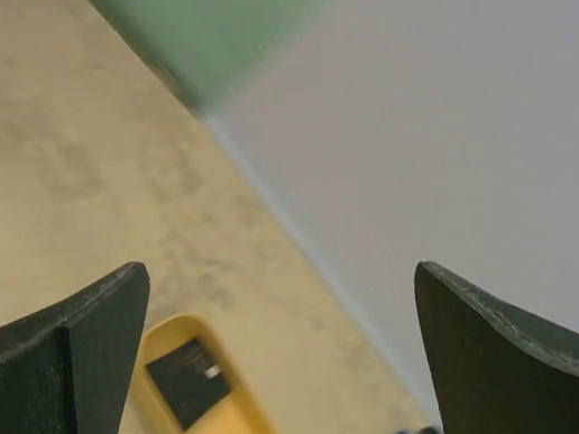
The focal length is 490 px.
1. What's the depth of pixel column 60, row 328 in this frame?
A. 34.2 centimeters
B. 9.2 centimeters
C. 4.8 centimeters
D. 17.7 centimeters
B.
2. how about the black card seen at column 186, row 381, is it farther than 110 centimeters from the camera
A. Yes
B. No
B.
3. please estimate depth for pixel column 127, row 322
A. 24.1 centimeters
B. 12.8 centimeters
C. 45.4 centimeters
B.
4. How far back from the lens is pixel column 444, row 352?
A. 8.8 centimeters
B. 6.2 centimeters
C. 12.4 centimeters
C.
